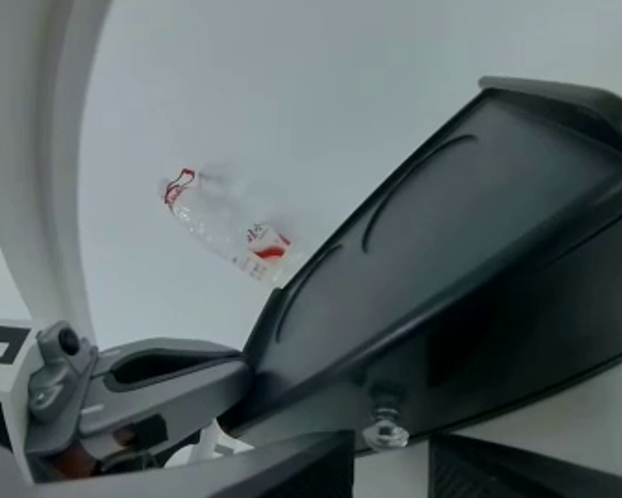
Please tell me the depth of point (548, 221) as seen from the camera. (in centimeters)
5.0
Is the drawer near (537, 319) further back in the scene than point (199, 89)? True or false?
False.
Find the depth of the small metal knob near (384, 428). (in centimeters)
9.9
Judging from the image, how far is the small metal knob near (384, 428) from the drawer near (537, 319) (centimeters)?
7.6
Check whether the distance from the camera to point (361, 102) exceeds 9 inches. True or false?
True.
